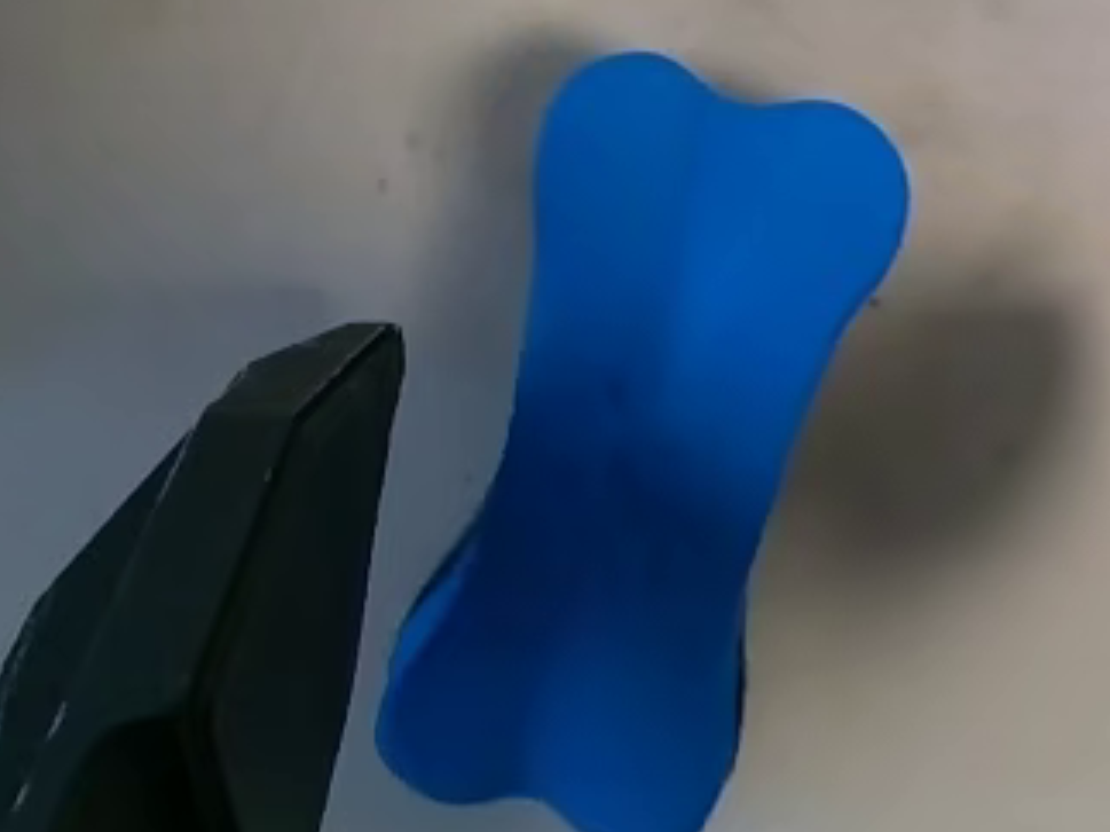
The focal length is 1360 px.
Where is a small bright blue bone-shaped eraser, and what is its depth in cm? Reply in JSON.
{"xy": [640, 441], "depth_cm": 11.7}
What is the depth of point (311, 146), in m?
0.134
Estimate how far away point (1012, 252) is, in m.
0.135
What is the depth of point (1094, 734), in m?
0.136
